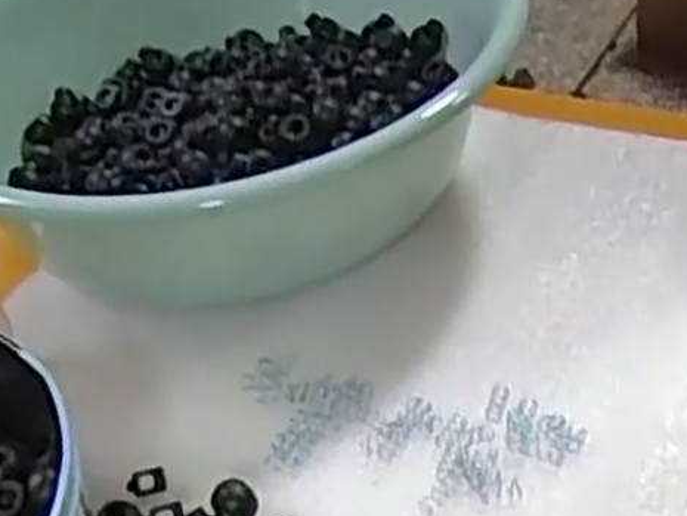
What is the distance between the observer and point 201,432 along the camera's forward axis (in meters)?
0.458

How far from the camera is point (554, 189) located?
0.541 m

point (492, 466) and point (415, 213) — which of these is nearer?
point (492, 466)

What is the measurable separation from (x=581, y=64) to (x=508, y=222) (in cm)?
97.0

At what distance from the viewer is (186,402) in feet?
1.544

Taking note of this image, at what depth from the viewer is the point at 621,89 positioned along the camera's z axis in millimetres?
1383

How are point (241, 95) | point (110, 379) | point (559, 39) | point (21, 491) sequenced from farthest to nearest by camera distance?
point (559, 39) → point (241, 95) → point (110, 379) → point (21, 491)

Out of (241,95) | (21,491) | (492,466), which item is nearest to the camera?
(21,491)

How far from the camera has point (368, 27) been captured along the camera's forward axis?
625mm

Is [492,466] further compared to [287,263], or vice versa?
[287,263]

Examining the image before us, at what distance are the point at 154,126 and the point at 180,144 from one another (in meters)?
0.023

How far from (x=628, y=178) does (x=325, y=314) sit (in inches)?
6.56

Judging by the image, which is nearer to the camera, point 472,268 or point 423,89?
point 472,268

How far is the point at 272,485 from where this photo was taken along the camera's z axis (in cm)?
43.1

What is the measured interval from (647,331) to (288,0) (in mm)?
284

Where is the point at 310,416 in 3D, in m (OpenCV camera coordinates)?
(-0.013, 0.062, 0.453)

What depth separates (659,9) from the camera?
1.385m

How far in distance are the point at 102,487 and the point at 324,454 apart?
0.272 feet

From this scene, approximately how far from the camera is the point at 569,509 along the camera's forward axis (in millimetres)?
405

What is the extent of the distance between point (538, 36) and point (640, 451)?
3.637 ft

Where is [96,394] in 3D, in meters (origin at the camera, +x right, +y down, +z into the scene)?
(-0.100, 0.055, 0.473)

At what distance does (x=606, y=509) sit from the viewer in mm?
403

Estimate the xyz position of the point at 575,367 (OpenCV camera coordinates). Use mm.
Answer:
(92, 43, 455)
